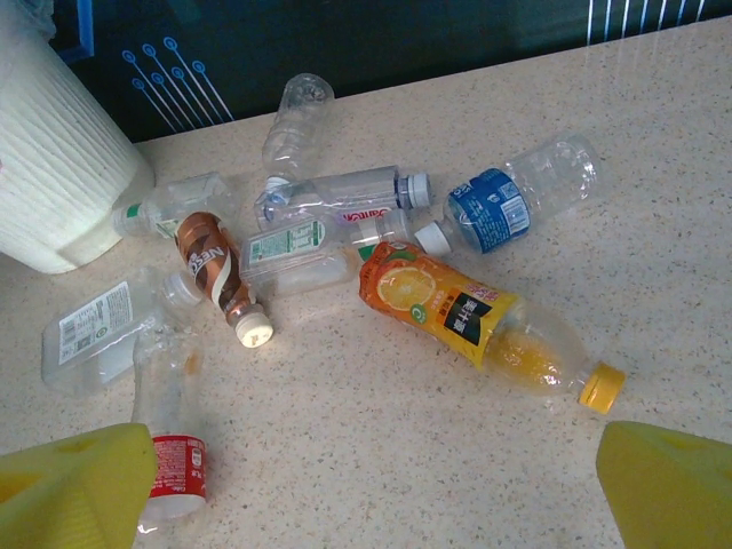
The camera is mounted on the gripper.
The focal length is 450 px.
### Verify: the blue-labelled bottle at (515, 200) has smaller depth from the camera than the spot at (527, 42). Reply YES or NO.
YES

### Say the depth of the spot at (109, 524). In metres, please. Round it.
About 0.08 m

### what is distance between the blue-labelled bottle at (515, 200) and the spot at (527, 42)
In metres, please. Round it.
About 0.30 m

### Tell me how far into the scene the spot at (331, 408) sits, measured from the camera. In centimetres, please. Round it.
About 38 cm

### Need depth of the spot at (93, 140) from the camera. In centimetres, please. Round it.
About 54 cm

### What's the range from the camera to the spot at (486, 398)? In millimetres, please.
About 340 mm

